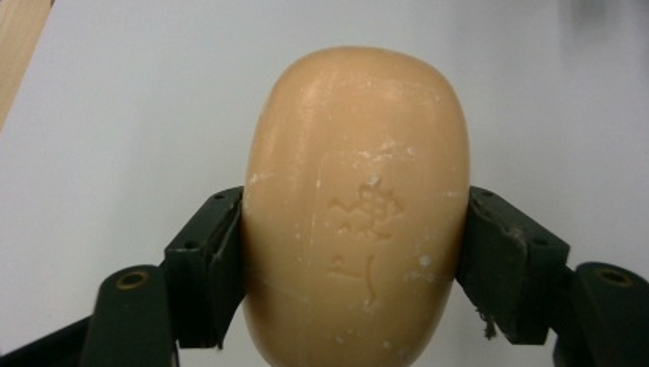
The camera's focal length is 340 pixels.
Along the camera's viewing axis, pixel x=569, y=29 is 24.3 cm out.
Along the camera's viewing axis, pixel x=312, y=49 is 26.2 cm out.
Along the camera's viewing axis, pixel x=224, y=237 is 7.9 cm out.
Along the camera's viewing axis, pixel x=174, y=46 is 27.8 cm out.
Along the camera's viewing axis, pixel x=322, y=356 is 7.9 cm out.
